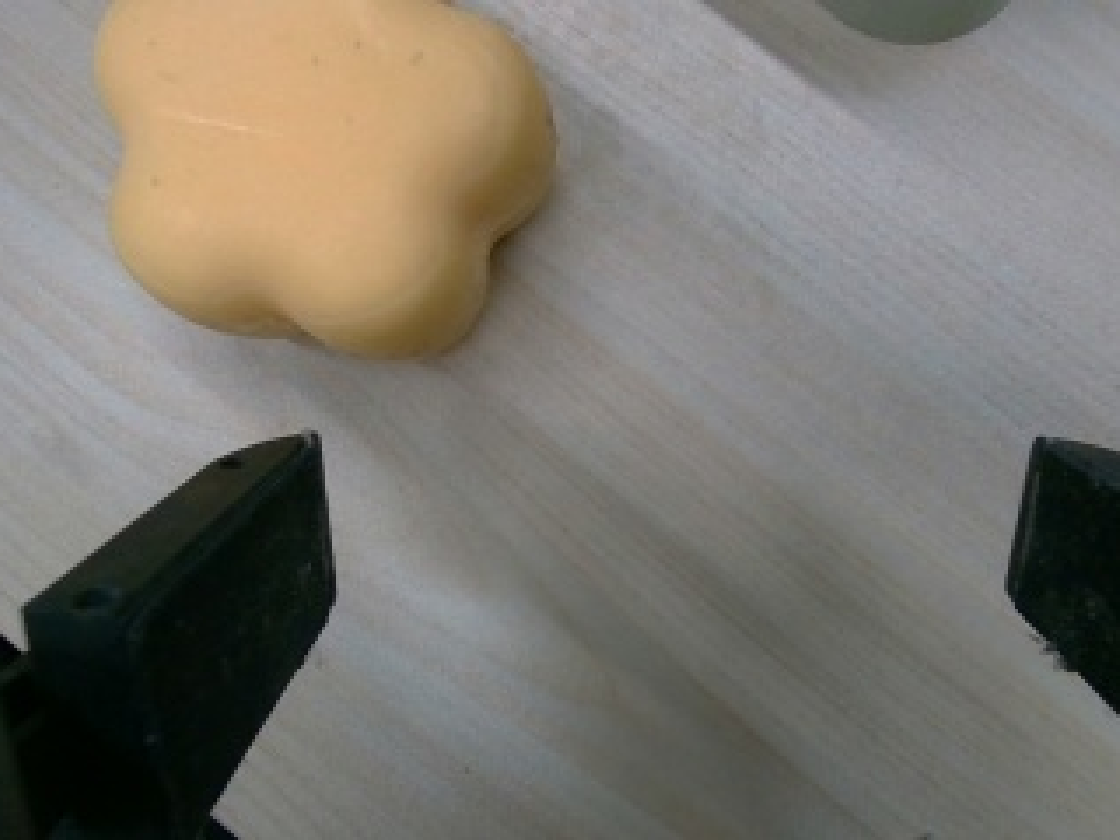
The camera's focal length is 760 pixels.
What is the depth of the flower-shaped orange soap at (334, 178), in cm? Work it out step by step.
Real size ≈ 6.0 cm
Edge pixels: (117, 178), (554, 178)
Size in the image = 554 - 117 = 437 px
Depth = focal length * real size / size in the image = 760 * 6.0 / 437 = 10.4 cm
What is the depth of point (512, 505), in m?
0.134
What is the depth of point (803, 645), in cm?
13.1
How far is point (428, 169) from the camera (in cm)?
10.2
